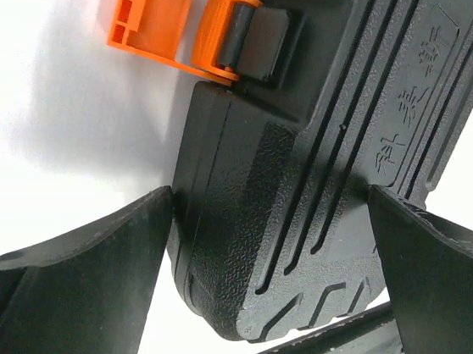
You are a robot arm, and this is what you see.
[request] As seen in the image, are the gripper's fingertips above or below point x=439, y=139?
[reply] Below.
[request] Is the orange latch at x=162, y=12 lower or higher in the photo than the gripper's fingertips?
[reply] Higher.
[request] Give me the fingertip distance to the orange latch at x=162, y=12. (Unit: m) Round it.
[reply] About 0.09 metres.
